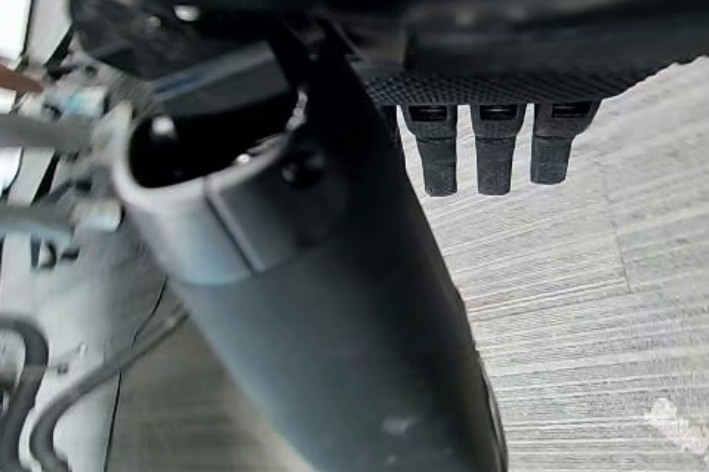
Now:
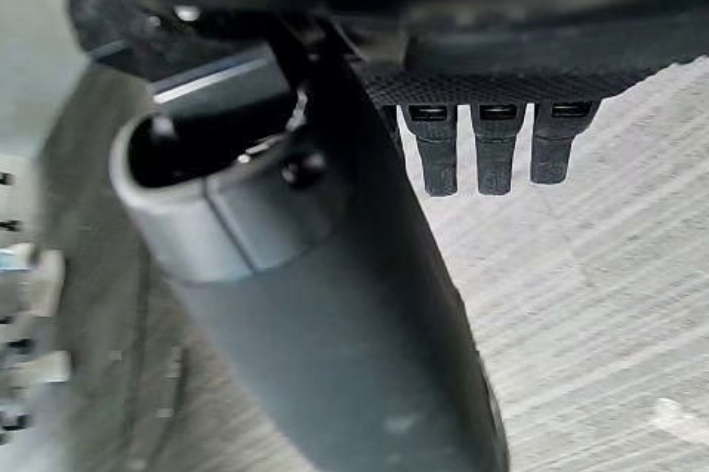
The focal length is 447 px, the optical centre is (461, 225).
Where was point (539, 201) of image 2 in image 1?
[598, 181]
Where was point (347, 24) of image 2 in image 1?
on the gripper
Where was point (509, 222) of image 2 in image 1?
[562, 194]
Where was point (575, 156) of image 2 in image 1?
[646, 144]
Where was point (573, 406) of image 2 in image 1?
[574, 381]
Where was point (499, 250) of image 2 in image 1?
[543, 218]
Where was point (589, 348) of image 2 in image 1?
[605, 333]
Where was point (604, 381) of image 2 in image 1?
[611, 366]
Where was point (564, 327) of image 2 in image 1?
[586, 307]
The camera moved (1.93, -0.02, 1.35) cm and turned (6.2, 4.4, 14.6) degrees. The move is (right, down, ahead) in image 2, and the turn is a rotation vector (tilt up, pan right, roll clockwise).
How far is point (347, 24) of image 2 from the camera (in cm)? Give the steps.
Match in image 1: it moves with the camera, so can't triangulate
Depth by eye: about 5.3 cm
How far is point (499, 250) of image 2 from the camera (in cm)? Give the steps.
Match in image 1: (543, 218)
Lens distortion: small
Corrected for the turn = (543, 218) rotated by (-6.2, -4.4, -14.6) degrees = (510, 250)
Shift in x = 510 - 499 = 11 px
Pixels from centre = 510 - 461 = 49 px
Depth = (focal length * move right - pixels from centre * move ahead) / shift = (447 * 1.93 - 49 * 1.35) / 11 = (862.71 - 66.15) / 11 = 796.56 / 11 = 72.4 cm
